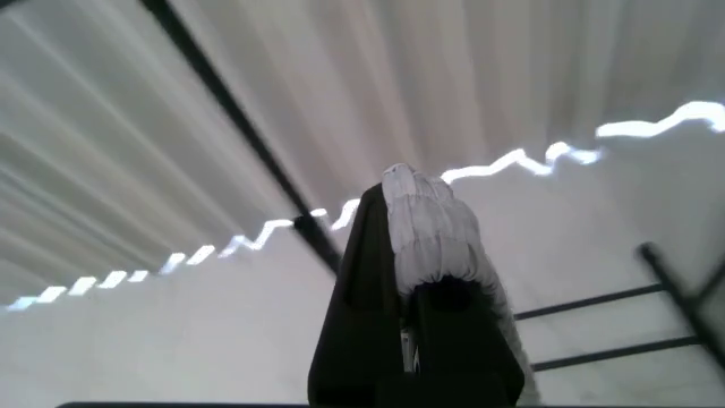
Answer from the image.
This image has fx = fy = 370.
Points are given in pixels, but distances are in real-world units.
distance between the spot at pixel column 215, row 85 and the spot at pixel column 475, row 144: 110.7 centimeters
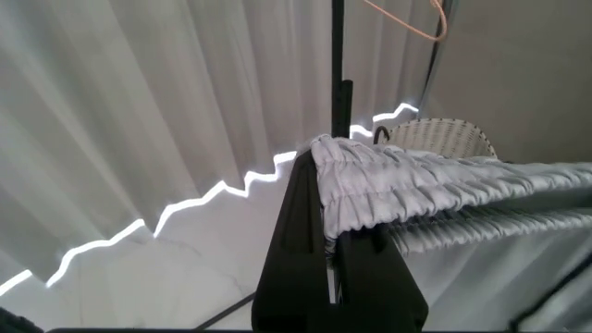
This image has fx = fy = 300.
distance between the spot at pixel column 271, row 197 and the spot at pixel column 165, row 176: 47.8 centimeters
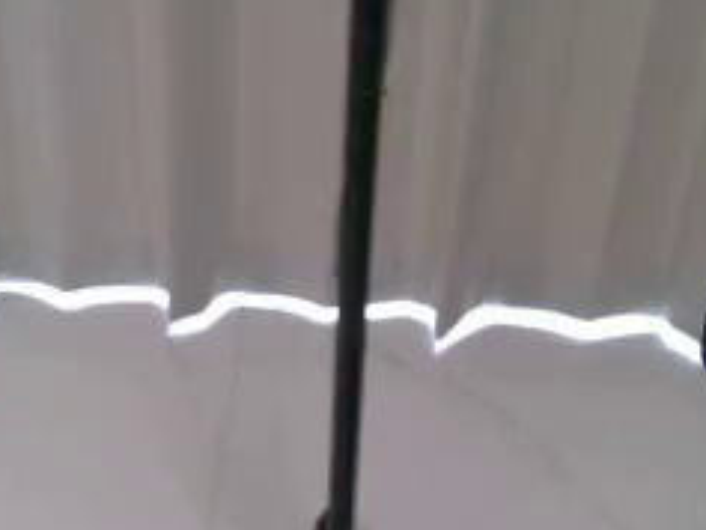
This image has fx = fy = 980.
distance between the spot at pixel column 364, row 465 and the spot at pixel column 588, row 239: 51.7 centimeters
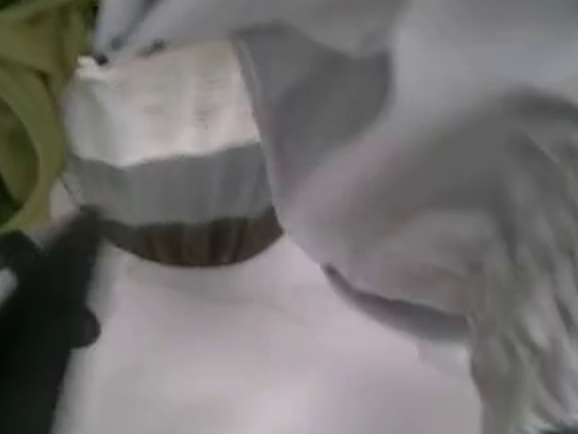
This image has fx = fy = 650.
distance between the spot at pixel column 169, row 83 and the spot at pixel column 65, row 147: 8.0 centimeters
